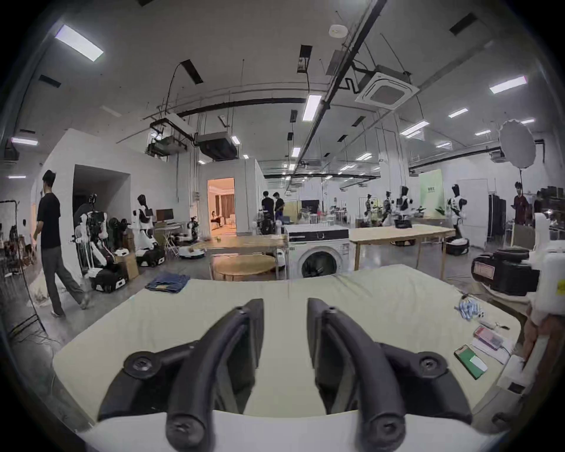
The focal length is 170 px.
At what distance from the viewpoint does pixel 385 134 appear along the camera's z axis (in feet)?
17.643

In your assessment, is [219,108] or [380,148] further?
[380,148]

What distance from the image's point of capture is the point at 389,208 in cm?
479.9

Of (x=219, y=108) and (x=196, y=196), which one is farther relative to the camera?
(x=196, y=196)

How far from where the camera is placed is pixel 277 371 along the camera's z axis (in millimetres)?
382

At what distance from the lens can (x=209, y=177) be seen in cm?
607.2

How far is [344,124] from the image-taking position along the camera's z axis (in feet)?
22.465

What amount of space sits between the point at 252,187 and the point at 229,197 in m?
1.111

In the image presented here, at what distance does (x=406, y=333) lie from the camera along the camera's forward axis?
440 mm

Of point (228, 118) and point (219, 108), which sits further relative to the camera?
point (228, 118)

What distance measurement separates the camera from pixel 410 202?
3437mm

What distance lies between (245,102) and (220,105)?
623 mm

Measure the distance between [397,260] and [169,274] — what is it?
3.617 metres

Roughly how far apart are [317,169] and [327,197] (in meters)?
1.529

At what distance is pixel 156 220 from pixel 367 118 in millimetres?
9326

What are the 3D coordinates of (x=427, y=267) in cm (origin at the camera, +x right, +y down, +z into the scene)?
(252.2, 71.1, 214.9)

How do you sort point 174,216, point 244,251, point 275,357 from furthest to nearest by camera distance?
point 174,216 > point 244,251 > point 275,357

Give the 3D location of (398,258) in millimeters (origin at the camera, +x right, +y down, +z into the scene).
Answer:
(2378, 661, 2903)

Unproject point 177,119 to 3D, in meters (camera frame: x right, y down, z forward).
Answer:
(-2.542, -2.579, 2.990)

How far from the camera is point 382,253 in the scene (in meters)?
3.366

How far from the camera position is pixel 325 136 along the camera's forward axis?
7884mm

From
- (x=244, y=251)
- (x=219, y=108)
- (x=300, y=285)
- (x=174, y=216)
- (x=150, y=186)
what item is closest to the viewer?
(x=300, y=285)

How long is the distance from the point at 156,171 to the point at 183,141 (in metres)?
1.466
